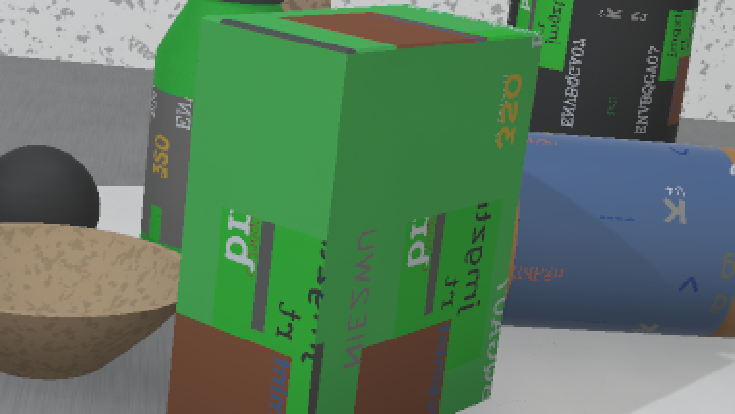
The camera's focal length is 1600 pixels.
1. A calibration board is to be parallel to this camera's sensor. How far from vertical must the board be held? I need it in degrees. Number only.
15
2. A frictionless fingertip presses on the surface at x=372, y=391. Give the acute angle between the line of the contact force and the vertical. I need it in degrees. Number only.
90
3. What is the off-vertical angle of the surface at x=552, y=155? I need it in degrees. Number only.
65
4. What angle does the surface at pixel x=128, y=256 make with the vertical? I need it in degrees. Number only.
34
